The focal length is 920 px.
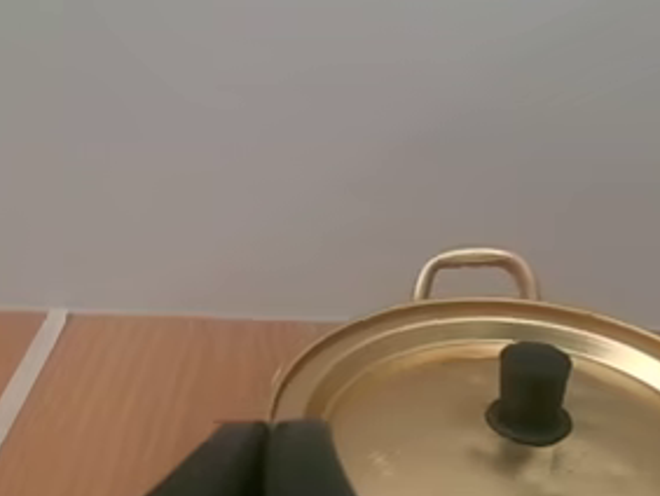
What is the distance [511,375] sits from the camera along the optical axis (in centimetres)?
28.7

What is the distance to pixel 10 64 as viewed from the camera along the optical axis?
450 millimetres

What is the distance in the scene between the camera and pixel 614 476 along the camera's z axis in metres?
0.27

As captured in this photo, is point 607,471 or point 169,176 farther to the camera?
point 169,176

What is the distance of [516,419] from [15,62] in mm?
304

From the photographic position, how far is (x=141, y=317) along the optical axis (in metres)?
0.51

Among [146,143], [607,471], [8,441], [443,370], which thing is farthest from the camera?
[146,143]

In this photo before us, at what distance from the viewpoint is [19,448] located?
1.306 feet

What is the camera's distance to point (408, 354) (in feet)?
1.12

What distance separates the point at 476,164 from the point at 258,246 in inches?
4.85

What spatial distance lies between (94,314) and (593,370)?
28.5 cm

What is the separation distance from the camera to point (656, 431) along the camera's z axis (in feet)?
0.98

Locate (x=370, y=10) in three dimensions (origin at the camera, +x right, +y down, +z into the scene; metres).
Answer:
(0.020, -0.114, 0.438)

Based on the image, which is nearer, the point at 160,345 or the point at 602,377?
the point at 602,377

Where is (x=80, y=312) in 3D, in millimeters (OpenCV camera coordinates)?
(-136, 35, 509)

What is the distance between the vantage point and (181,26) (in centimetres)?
44.2

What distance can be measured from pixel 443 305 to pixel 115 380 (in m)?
0.18

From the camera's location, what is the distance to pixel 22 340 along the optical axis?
1.574 feet

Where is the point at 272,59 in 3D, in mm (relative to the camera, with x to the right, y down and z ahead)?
(-28, -92, 448)

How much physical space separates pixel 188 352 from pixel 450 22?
0.21 metres

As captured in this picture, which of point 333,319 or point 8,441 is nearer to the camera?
point 8,441

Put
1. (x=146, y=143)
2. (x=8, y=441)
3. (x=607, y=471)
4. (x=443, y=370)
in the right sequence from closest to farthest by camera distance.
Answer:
(x=607, y=471) < (x=443, y=370) < (x=8, y=441) < (x=146, y=143)

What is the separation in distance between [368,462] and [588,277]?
0.843 feet
